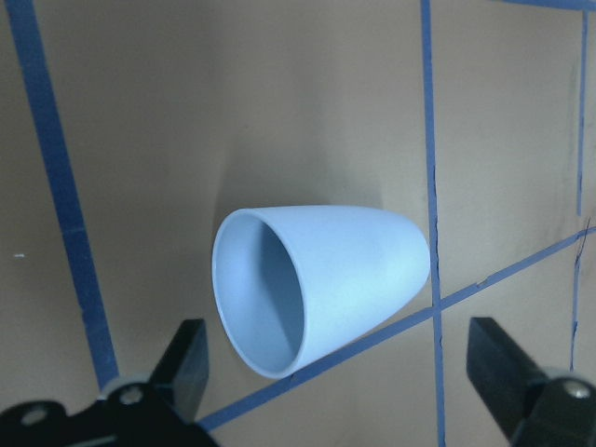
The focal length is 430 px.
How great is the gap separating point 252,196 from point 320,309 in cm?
8.4

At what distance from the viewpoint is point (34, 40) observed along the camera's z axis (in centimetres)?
17.1

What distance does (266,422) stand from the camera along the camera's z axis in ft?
0.832

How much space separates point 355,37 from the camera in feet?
0.879

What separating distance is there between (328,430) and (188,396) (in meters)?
0.193

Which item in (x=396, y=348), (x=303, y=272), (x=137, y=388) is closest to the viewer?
(x=137, y=388)

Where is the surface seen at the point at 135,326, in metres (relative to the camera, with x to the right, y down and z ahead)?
(-0.078, 0.048, 0.204)

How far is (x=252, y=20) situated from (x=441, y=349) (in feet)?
0.911

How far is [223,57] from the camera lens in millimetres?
217

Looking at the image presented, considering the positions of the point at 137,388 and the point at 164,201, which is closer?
the point at 137,388

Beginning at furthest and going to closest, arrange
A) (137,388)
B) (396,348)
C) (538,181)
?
(538,181) > (396,348) > (137,388)

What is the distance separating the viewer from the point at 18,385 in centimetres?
17.8

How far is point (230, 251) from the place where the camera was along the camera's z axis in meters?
0.222

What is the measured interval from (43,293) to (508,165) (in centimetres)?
36.8

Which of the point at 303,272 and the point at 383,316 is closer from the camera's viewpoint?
the point at 303,272

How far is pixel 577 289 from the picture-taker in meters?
0.487

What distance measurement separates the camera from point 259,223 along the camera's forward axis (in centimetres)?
22.6

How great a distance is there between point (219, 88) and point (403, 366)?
0.235 meters

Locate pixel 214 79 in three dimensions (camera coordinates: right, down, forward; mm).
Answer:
(-43, -73, 216)

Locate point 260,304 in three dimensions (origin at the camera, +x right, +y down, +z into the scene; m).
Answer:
(-0.022, 0.043, 0.232)

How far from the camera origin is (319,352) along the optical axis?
0.190 metres

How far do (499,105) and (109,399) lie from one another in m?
0.376

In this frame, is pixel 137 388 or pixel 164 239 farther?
pixel 164 239
